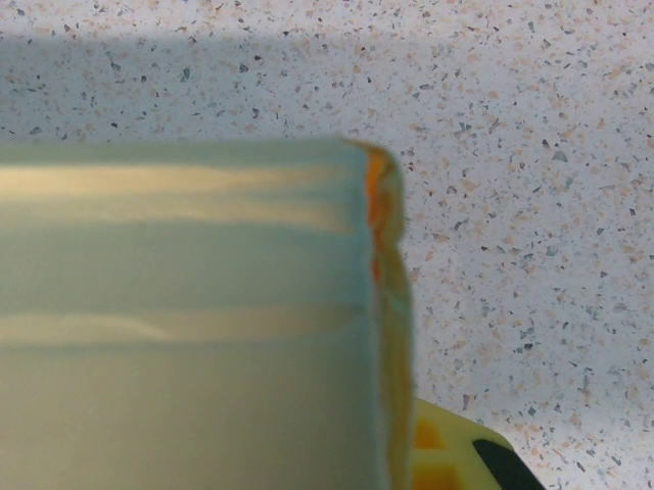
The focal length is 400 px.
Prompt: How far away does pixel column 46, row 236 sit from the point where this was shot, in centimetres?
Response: roughly 12.4 centimetres

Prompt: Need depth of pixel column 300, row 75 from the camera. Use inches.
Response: roughly 5.6 inches

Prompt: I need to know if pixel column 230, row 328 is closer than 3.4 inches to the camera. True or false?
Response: false

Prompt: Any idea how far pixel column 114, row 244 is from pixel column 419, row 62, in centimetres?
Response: roughly 12.3 centimetres

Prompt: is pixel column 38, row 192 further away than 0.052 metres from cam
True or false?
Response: true

